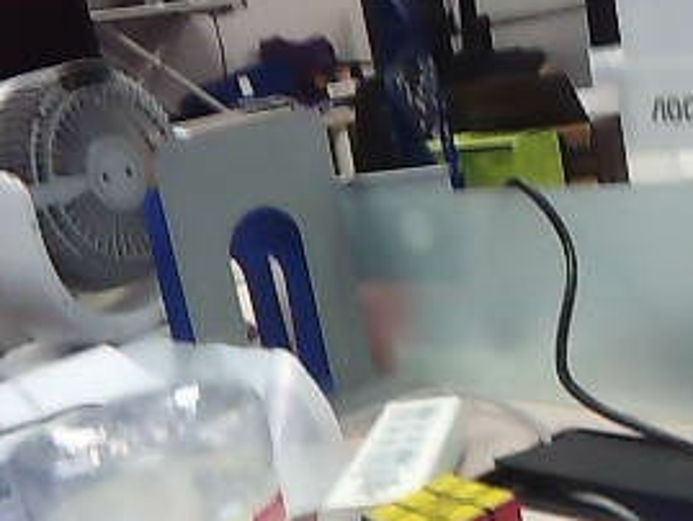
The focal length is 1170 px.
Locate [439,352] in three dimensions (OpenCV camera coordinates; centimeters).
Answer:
(7.4, 7.3, 94.1)

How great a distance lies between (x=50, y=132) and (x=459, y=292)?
1.255ft

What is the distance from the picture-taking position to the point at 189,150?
2.901ft

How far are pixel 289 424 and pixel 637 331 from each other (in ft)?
0.792

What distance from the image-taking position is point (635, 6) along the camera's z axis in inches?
38.99

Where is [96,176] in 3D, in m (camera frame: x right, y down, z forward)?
(-0.213, -0.071, 1.073)

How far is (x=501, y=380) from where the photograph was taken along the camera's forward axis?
0.895 meters

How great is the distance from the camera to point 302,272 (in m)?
0.959

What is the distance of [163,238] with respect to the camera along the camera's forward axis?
2.930ft

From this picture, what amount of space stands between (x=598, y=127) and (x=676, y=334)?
0.445 metres

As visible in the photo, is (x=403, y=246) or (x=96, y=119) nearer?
(x=403, y=246)

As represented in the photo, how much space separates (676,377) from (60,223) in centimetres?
54.4

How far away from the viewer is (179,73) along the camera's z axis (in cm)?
429.1

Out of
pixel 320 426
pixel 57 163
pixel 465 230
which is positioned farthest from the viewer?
pixel 57 163

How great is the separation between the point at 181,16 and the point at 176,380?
3601 mm

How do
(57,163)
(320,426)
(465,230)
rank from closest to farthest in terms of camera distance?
(320,426) → (465,230) → (57,163)

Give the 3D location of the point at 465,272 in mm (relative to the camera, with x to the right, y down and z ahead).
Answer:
(89, 8, 889)

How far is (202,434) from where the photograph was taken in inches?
11.94

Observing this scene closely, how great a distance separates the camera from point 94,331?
1079 millimetres

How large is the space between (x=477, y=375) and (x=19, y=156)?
0.423m

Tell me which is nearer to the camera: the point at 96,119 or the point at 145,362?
the point at 145,362

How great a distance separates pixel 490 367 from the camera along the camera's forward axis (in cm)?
90.1
